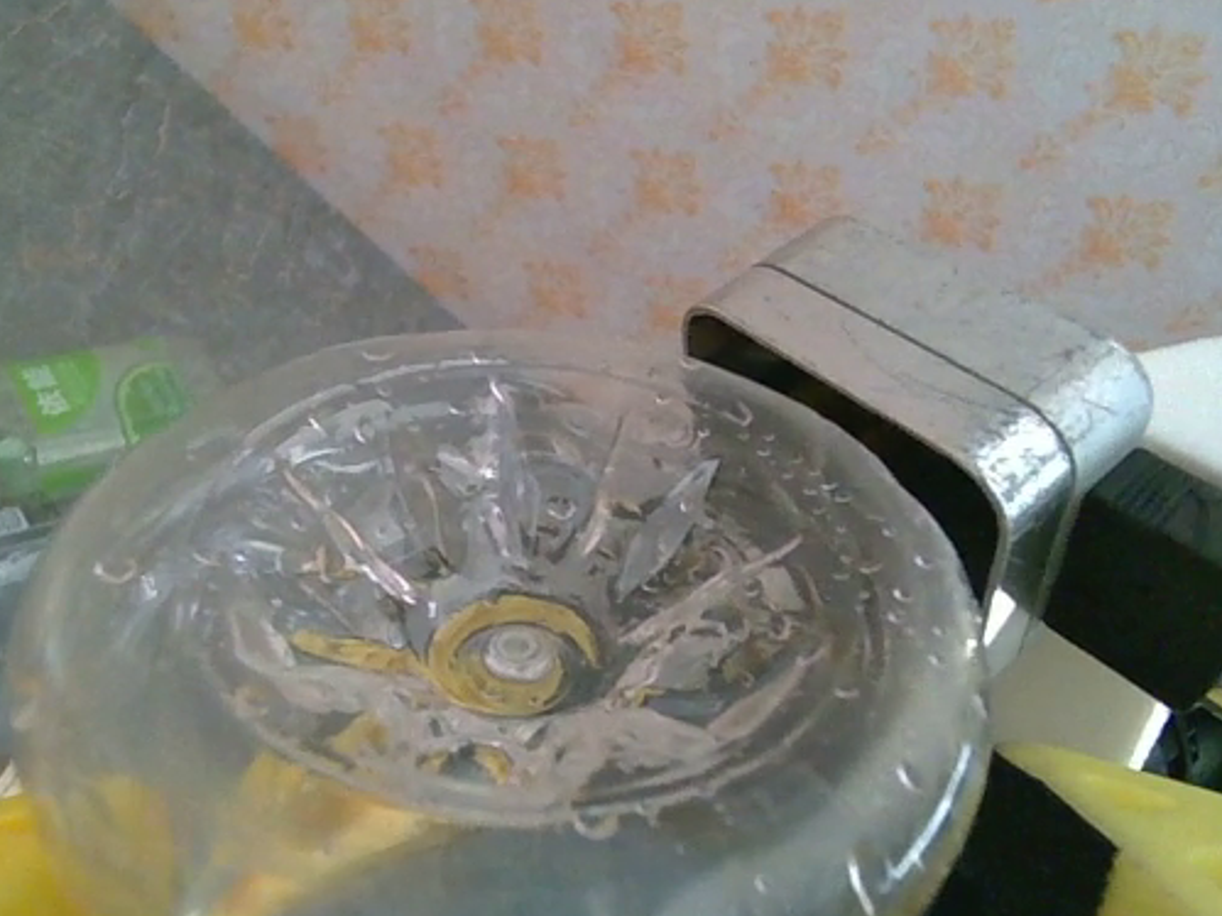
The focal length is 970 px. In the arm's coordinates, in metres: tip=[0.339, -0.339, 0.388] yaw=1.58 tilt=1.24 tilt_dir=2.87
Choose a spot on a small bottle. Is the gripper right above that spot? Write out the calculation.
Small bottle: at (18, 432)
Going straight down, the gripper lands at: (566, 792)
Error right in the image ≈ -0.050 m
Error up in the image ≈ 0.223 m
Image right, in the arm's axes = (cos(yaw), sin(yaw)) = (cos(1.58), sin(1.58)) = (-0.009, 1.000)
Image up, in the arm's axes = (-sin(yaw), cos(yaw)) = (-1.000, -0.009)
Move = error right · image right + error up · image up = -0.050 · (-0.009, 1.000) + 0.223 · (-1.000, -0.009) = (-0.223, -0.052) m
Target = tip + move = (0.339, -0.339) + (-0.223, -0.052) = (0.116, -0.391) m
Length of the move = √((-0.223)² + (-0.052)²) = 0.229 m
Lined up (within 0.02 m)? 0.229 ≥ 0.02, so no
